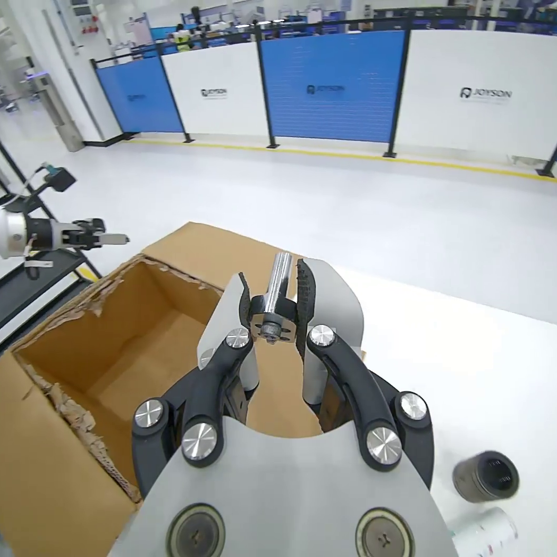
Question: Does the metal cylinder at 488,476 have a width larger than 2.5 centimeters? (Y/N)
Answer: Y

